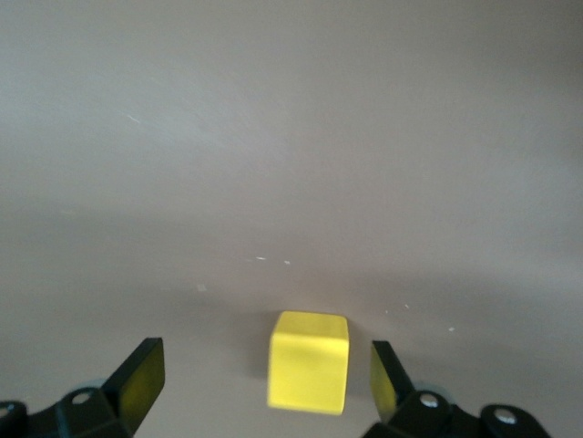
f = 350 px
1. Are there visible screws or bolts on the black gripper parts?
Yes, there are.
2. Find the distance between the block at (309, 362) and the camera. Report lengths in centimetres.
The block at (309, 362) is at a depth of 21.6 cm.
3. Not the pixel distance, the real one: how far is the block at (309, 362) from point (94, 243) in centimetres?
From the block at (309, 362) to point (94, 243) it is 19.6 cm.
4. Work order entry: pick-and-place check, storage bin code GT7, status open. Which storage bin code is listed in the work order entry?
The storage bin code is GT7.
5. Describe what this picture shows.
A yellow block sits on a plain grey surface between the two black fingers of a gripper.
